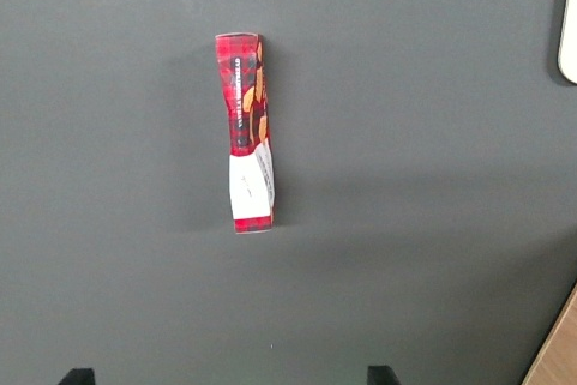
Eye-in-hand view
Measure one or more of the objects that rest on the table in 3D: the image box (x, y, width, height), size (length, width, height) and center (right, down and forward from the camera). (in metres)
1. red snack packet: [216, 34, 59, 199], [0.218, 0.049, 0.107], [-0.047, -0.064, 0.543] m

